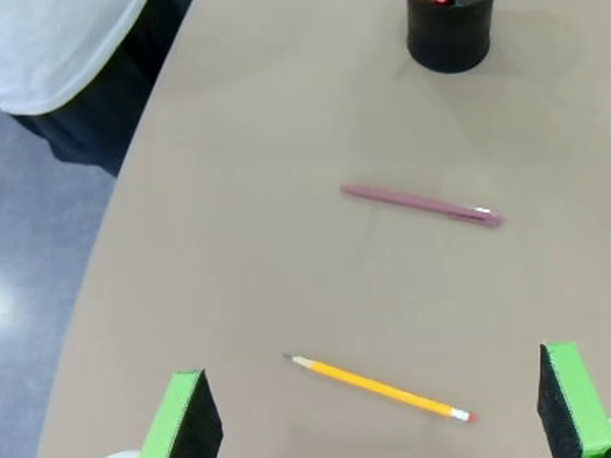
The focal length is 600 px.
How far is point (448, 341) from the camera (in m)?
0.470
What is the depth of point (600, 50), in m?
0.557
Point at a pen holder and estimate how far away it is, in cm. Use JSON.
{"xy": [448, 38], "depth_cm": 51.3}
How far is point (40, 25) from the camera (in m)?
0.594
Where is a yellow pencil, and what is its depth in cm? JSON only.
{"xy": [317, 366], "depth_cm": 46.6}
